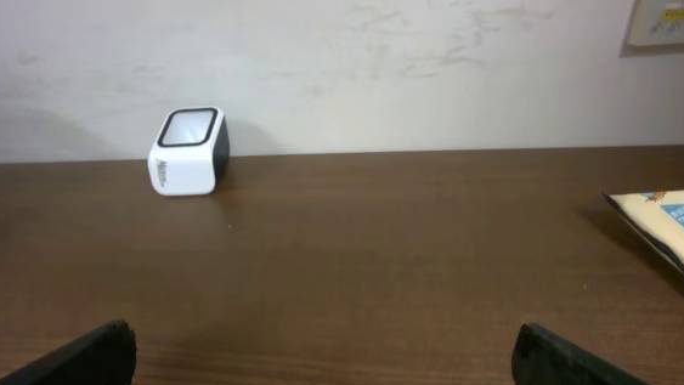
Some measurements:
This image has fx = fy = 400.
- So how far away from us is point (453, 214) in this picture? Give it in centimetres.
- It's 45.7 cm away.
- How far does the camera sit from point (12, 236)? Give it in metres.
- 0.462 m from the camera.
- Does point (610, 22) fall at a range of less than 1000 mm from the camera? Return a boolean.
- True
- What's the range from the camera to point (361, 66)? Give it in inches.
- Roughly 22.5 in from the viewpoint.
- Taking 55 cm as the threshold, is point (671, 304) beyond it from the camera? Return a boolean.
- False
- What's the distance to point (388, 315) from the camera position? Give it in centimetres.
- Depth: 32.7 cm.
